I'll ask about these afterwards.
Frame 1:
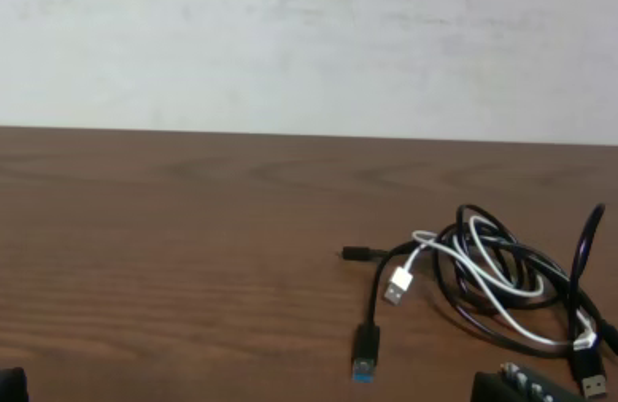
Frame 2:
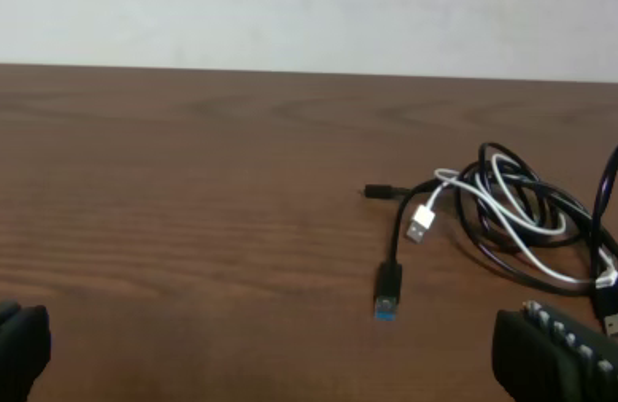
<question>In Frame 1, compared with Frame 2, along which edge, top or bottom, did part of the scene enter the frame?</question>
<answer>top</answer>
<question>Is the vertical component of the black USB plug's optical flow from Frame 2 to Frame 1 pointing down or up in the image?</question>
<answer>down</answer>
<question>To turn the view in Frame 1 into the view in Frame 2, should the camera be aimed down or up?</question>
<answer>down</answer>
